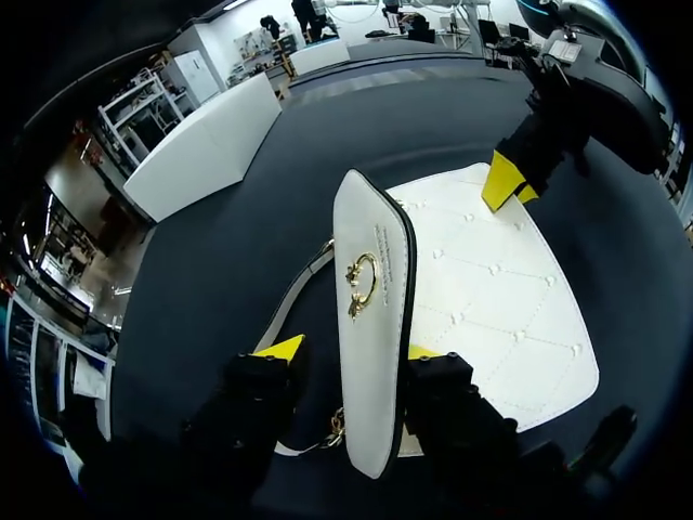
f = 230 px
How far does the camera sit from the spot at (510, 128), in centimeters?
28.5
